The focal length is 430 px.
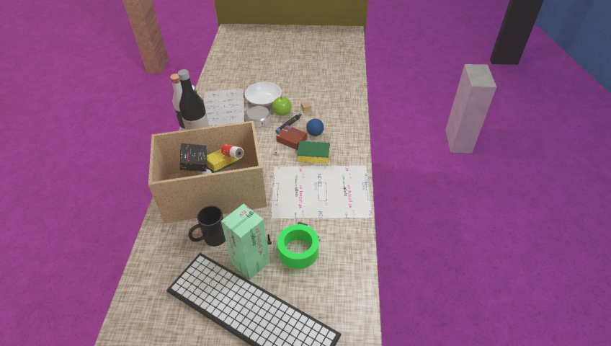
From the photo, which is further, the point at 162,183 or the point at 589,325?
the point at 589,325

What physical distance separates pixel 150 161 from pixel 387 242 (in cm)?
143.0

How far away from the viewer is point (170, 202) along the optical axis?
1202 mm

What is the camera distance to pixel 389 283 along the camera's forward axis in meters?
2.107

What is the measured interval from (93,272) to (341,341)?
5.351 feet

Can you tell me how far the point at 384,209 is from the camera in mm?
2418

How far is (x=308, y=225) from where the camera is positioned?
4.060 feet

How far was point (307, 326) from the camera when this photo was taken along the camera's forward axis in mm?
1030

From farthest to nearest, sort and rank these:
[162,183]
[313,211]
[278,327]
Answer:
[313,211]
[162,183]
[278,327]

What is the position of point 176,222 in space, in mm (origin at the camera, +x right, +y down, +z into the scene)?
(-374, 144, 1262)

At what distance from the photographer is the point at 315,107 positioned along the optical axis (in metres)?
1.615

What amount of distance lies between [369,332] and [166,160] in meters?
0.782

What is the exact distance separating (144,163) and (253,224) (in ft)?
6.222

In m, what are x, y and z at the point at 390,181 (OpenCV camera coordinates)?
(0.500, 0.049, 2.559)

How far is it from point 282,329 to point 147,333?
32.4cm

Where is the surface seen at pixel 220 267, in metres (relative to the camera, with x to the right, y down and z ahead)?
(-0.224, 0.249, 1.138)

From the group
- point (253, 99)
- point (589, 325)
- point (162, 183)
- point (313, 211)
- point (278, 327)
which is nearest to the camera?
point (278, 327)

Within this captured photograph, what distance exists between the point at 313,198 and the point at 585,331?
4.954 feet

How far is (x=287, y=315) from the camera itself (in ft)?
3.433

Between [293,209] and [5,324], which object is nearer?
[293,209]

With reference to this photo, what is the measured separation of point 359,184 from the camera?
1.352 meters

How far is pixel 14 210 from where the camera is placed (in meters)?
2.453
